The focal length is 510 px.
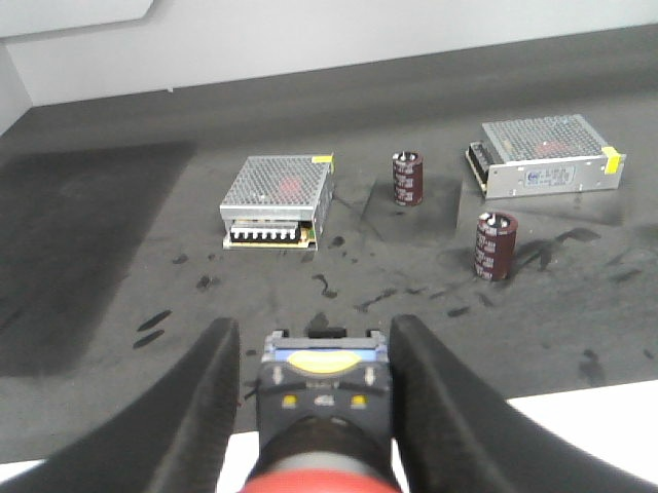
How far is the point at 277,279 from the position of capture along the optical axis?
461mm

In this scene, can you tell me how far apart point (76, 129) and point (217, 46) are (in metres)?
0.28

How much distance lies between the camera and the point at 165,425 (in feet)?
0.23

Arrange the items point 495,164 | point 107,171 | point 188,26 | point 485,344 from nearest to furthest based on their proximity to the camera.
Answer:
point 485,344
point 495,164
point 107,171
point 188,26

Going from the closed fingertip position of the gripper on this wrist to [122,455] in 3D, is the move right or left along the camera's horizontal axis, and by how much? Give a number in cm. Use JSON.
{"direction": "left", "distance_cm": 2.4}

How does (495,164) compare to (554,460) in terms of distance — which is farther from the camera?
(495,164)

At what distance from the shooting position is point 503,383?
0.35 meters

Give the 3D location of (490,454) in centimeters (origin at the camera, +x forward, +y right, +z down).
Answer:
(6.3, 2.2, 2.8)

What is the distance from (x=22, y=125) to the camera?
34.69 inches

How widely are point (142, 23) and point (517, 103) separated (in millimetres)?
634

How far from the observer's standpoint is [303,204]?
487 millimetres

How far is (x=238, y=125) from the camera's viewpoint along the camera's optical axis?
2.518 ft

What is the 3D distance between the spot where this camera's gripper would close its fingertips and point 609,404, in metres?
0.25

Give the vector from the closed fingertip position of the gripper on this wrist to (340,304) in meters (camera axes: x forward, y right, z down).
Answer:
(0.305, 0.021, 0.037)

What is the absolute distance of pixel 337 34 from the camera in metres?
0.92

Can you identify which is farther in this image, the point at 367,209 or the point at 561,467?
the point at 367,209

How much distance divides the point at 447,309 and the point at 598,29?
80.9 centimetres

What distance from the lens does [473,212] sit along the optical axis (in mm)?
513

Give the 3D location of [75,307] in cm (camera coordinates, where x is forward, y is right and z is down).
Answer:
(46.4, -21.8, 7.5)

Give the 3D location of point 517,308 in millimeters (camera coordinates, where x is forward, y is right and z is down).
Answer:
(399, 159, 66)

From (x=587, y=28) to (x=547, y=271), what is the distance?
0.72 m

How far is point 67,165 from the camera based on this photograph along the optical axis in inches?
28.40

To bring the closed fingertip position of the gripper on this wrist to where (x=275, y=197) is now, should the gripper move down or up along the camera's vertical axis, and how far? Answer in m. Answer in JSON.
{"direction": "up", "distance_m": 0.058}

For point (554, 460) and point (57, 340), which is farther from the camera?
point (57, 340)

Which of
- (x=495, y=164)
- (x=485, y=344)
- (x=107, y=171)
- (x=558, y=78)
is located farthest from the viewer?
(x=558, y=78)

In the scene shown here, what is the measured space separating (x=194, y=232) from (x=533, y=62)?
64.0cm

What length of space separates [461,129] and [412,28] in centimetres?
34.2
